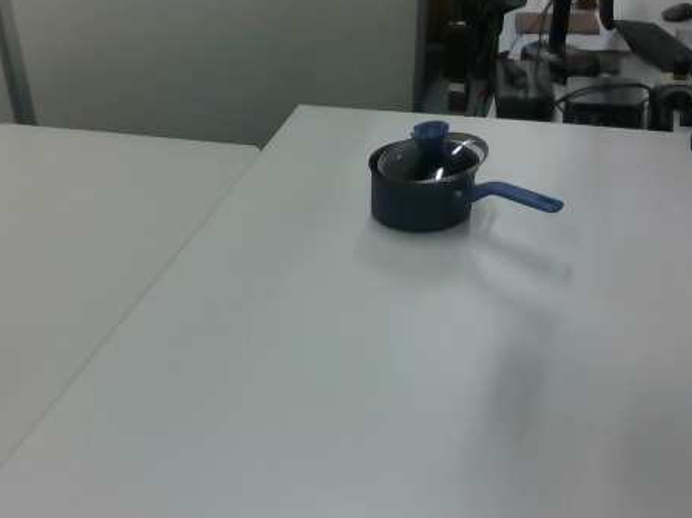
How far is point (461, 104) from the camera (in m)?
1.038
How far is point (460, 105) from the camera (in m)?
1.039
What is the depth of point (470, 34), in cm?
97.5
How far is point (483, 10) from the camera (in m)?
0.995
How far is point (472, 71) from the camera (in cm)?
101.5
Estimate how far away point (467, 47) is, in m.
0.982
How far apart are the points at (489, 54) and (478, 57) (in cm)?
9.1
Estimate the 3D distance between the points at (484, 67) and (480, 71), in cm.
0.8
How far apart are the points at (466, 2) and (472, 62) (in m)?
0.062
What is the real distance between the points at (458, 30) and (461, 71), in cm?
4.4
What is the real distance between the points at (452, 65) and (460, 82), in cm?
2.2
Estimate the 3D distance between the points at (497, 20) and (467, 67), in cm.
8.4
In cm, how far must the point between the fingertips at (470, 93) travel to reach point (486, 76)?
4.4
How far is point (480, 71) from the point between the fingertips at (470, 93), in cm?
4.4
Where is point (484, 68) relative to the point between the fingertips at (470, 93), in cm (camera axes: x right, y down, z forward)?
2.1, -3.5, 2.0
